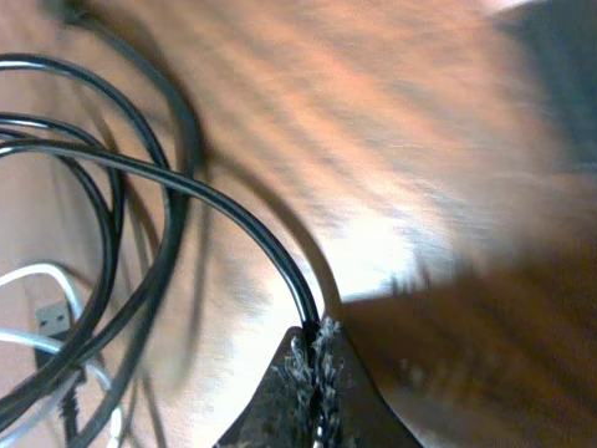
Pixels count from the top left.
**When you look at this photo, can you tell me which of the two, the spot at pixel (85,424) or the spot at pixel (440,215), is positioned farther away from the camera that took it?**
Of the spot at pixel (85,424) and the spot at pixel (440,215), the more distant from the viewpoint is the spot at pixel (85,424).

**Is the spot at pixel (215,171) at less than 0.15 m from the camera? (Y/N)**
Y

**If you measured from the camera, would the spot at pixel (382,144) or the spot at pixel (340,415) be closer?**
The spot at pixel (382,144) and the spot at pixel (340,415) differ in depth, and the closer of them is the spot at pixel (340,415).

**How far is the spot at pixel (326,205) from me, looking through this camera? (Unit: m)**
Measured from the camera, the spot at pixel (326,205) is 0.095 m away.

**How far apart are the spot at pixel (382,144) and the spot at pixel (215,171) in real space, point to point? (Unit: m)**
A straight line from the spot at pixel (382,144) to the spot at pixel (215,171) would be 0.050 m long.

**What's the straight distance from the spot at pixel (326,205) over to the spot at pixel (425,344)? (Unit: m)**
As the crow flies, the spot at pixel (326,205) to the spot at pixel (425,344) is 0.037 m.

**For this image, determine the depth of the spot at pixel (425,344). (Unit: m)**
The camera sees the spot at pixel (425,344) at a depth of 0.084 m.

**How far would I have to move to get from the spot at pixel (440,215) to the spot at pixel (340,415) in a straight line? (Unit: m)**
The actual distance between the spot at pixel (440,215) and the spot at pixel (340,415) is close to 0.043 m.

